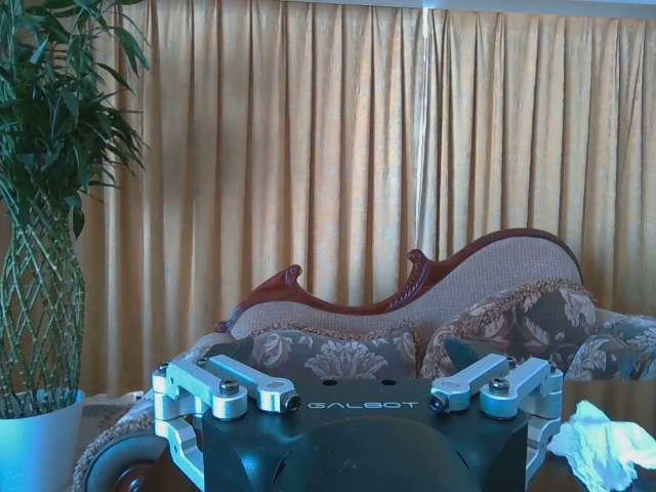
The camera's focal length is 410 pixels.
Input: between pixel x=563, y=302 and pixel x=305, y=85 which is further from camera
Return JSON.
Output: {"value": "pixel x=305, y=85"}
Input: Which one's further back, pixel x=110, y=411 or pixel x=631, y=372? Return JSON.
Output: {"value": "pixel x=110, y=411"}
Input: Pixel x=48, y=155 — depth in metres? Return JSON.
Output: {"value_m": 1.50}
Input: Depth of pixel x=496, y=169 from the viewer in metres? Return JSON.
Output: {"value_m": 2.42}
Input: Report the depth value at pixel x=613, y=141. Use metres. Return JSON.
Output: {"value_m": 2.45}
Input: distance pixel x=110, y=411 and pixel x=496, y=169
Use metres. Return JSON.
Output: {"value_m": 2.66}
